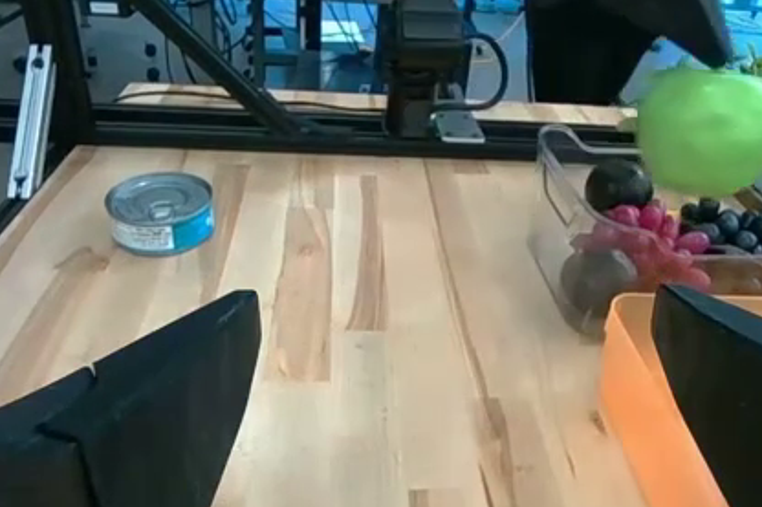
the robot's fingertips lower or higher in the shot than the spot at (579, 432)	higher
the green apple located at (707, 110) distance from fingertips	27 cm
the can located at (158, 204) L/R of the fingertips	left
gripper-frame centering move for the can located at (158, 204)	left: 22 cm and down: 11 cm
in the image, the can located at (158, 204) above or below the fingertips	above
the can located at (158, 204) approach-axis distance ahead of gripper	37 cm
